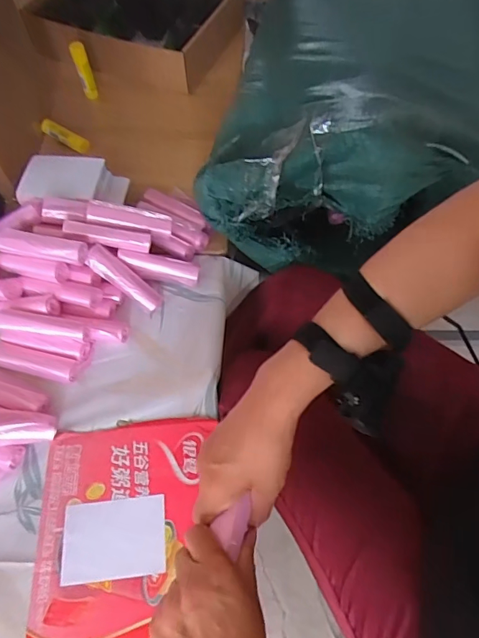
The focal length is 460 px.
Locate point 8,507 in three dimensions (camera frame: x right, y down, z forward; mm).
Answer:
(-265, 217, 522)

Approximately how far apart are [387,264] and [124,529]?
39.7cm

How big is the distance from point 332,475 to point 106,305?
37.4cm

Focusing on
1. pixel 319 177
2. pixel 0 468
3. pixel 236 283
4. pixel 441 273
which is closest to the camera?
pixel 441 273

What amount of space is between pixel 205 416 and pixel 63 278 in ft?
0.892

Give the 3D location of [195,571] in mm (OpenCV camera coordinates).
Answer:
(-33, 190, 342)

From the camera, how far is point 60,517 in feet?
1.680

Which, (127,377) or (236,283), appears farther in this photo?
(236,283)

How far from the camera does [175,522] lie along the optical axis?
0.508m

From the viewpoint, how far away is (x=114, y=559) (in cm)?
49.0

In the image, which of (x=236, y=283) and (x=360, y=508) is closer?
(x=360, y=508)

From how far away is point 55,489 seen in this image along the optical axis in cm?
52.7

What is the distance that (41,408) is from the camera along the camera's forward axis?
564 millimetres

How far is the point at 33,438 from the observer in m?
0.541

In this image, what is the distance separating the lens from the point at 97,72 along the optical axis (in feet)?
3.026

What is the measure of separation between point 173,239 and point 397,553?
1.620 ft

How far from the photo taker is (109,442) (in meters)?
0.555

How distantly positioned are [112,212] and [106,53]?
0.456 m

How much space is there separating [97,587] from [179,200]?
54.8 centimetres

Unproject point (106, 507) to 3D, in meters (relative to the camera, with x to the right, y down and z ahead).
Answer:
(-0.152, 0.214, 0.517)

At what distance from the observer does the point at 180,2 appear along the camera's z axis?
1.088 m

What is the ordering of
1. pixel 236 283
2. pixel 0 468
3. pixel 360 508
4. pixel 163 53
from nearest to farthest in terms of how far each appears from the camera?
pixel 360 508
pixel 0 468
pixel 236 283
pixel 163 53

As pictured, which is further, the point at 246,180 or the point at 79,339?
the point at 246,180
